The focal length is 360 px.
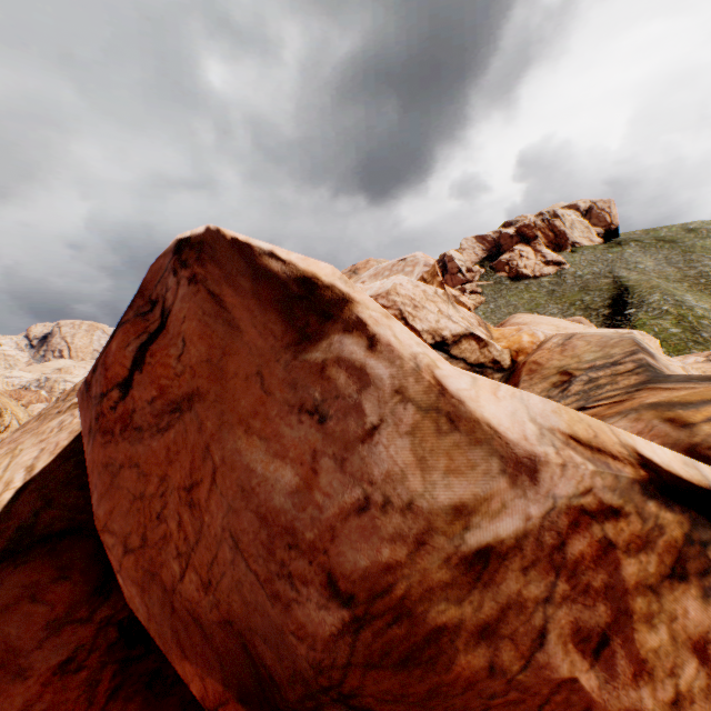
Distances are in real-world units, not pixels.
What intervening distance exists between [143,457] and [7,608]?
5003mm

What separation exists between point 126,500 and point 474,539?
21.3 feet

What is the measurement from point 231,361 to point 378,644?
424cm

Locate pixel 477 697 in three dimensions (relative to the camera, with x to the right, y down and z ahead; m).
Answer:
(1.44, 4.04, 4.21)

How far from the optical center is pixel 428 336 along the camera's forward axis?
58.3ft

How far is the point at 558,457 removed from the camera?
4.15 metres

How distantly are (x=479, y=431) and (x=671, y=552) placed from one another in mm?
2660

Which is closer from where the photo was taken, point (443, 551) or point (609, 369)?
point (443, 551)

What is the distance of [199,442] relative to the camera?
19.0 feet

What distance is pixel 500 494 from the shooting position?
4.07 metres

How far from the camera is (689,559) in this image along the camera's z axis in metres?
4.15

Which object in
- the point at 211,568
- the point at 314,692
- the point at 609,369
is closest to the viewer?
the point at 314,692

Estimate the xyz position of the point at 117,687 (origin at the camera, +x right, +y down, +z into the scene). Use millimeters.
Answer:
(-5530, 7696, 8250)

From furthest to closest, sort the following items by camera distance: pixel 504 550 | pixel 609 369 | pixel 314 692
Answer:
pixel 609 369
pixel 314 692
pixel 504 550

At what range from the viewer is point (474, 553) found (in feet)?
13.4

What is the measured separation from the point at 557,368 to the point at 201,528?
14452 millimetres

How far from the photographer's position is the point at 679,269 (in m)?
65.7

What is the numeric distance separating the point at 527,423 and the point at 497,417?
0.43 meters

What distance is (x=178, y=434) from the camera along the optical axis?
6262 millimetres

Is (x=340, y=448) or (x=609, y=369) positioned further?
(x=609, y=369)

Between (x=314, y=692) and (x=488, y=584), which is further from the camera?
(x=314, y=692)

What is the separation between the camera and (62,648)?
7781mm

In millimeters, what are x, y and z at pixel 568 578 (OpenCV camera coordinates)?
(2429, 2543, 4059)
